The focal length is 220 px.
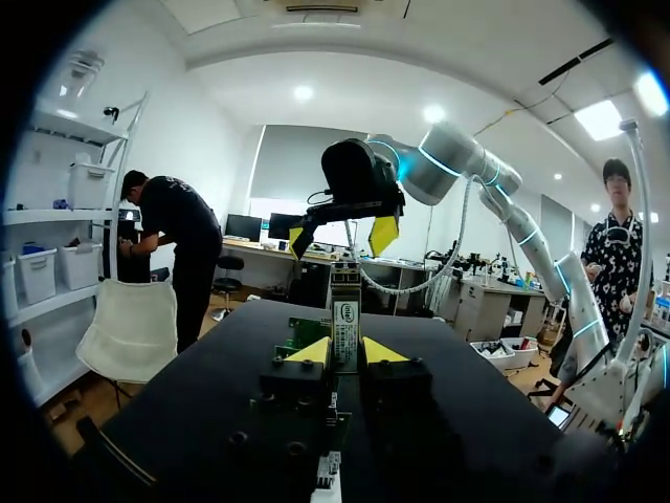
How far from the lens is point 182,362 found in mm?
286

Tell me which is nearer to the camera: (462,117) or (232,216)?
(462,117)

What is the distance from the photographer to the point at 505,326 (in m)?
1.70

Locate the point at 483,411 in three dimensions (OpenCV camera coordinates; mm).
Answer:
(242, 271, 257)

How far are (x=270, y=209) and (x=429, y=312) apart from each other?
256.6cm

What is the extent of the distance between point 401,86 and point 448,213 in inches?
75.00

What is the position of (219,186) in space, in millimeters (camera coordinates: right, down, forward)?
(-1752, -981, 2599)

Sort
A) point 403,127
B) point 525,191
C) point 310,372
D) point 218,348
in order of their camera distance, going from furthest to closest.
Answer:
1. point 525,191
2. point 403,127
3. point 218,348
4. point 310,372

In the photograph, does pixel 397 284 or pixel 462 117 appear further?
pixel 397 284

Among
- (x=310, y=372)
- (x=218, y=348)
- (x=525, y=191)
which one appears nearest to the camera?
(x=310, y=372)

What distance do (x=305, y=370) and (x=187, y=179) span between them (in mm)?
2728

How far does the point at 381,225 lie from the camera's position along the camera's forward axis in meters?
0.22

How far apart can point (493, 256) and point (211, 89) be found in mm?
4527

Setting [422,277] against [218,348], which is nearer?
[218,348]

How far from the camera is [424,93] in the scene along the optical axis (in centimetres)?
169.4

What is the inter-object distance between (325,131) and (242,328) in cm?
318.8

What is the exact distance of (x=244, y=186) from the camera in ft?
9.85

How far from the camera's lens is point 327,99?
2.12m

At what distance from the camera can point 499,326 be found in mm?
1673

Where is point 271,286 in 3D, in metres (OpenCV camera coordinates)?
(-1.029, 0.420, 2.949)

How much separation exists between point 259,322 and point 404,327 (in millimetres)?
428

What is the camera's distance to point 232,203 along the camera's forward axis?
3022mm

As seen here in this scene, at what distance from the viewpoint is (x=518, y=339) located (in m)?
1.63
